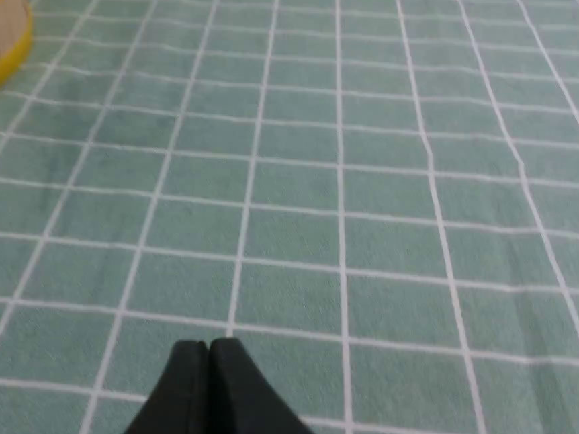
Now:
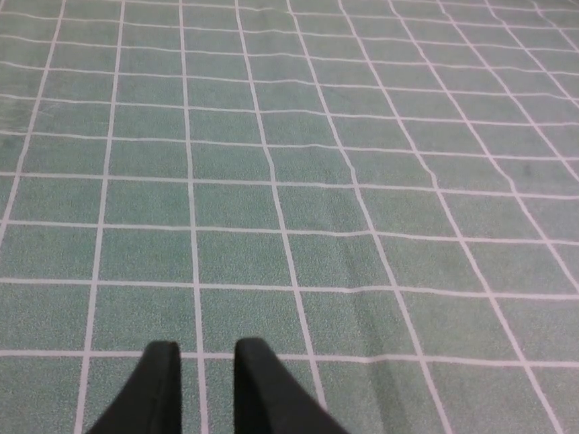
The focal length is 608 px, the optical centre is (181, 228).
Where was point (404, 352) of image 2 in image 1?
[571, 356]
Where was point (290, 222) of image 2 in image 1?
[448, 214]
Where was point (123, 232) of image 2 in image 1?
[269, 212]
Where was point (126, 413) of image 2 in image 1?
on the gripper
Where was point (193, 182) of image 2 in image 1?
[343, 167]
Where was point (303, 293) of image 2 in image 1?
[459, 288]
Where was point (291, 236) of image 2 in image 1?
[448, 228]
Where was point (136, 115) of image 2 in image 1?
[286, 99]
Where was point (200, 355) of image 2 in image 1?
[345, 338]
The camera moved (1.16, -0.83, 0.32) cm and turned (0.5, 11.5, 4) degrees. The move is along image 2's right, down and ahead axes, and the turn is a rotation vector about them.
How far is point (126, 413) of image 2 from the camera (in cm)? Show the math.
In image 1: it moves with the camera, so can't triangulate
Depth by eye ~ 8.7 cm
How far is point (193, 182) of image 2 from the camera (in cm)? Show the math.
In image 1: (343, 167)
Lens distortion: small
Without the rotation = (343, 167) rotated by (-0.5, -11.5, -4) degrees = (213, 168)
Shift in x = 213 - 193 = 20 px
Pixels from centre = 213 - 181 = 32 px
Depth = (focal length * move right - pixels from centre * move ahead) / shift = (608 * 1.16 - 32 * 0.32) / 20 = (705.28 - 10.24) / 20 = 695.04 / 20 = 34.8 cm
